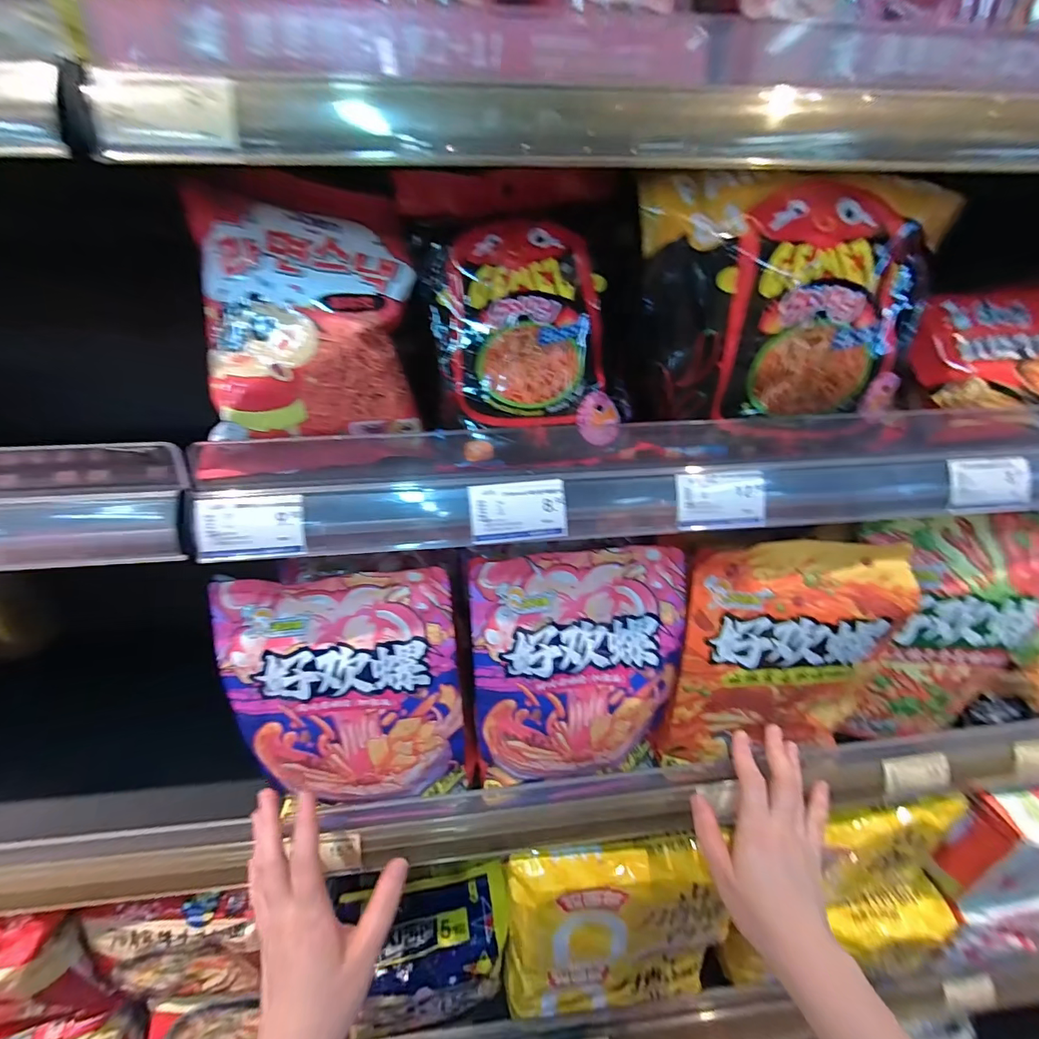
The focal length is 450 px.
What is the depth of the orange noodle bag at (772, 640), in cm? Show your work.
Endpoints: (687, 603), (919, 603)
True span ≈ 20.5 cm
Span in pixels = 919 − 687 = 232 px
Depth = focal length × true span / span in pixels = 450 × 20.5 / 232 = 39.8 cm
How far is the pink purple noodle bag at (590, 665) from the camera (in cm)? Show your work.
Endpoints: (576, 550), (576, 775)
True span ≈ 19.9 cm
Span in pixels = 775 − 550 = 225 px
Depth = focal length × true span / span in pixels = 450 × 19.9 / 225 = 39.8 cm
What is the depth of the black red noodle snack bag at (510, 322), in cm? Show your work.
Endpoints: (516, 217), (516, 428)
True span ≈ 14.7 cm
Span in pixels = 428 − 217 = 211 px
Depth = focal length × true span / span in pixels = 450 × 14.7 / 211 = 31.4 cm
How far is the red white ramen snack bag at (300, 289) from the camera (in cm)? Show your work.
Endpoints: (282, 172), (282, 438)
True span ≈ 18.0 cm
Span in pixels = 438 − 172 = 266 px
Depth = focal length × true span / span in pixels = 450 × 18.0 / 266 = 30.5 cm
